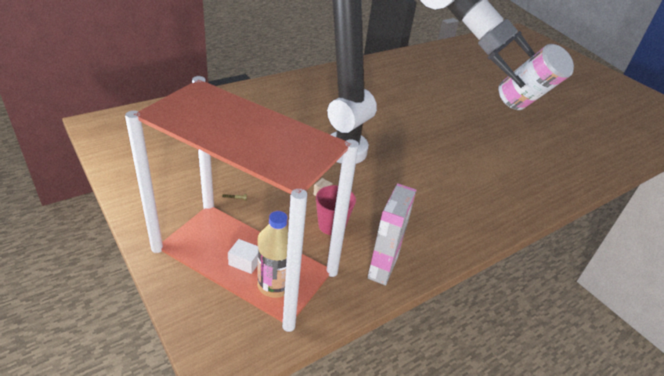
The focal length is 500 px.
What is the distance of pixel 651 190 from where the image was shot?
185.1 centimetres

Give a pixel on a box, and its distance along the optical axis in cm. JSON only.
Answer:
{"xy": [391, 233], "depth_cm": 89.3}

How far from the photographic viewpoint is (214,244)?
1.007 m

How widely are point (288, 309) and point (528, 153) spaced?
88.1cm

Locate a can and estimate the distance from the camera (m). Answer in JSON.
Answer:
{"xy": [537, 77], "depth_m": 0.857}

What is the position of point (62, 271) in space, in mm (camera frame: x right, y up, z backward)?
(-1092, -338, -2013)

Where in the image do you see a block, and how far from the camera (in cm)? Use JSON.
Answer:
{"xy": [243, 256], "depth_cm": 94.4}

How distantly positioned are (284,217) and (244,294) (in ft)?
0.619

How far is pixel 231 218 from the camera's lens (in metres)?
1.068

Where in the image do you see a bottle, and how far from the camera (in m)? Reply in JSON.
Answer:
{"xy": [273, 256], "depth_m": 0.849}

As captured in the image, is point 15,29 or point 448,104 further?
point 15,29

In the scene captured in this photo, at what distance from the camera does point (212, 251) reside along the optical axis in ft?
3.251

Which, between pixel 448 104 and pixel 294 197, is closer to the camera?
pixel 294 197

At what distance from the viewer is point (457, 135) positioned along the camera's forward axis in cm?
142.1

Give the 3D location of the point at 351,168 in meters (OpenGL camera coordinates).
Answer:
(0.033, 0.031, -0.810)

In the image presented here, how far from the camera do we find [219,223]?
1052 mm

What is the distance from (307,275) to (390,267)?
16.2 centimetres

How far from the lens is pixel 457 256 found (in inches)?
41.69

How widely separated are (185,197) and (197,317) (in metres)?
0.323

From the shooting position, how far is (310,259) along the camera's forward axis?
1.001 metres

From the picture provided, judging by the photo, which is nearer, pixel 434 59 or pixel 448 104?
pixel 448 104
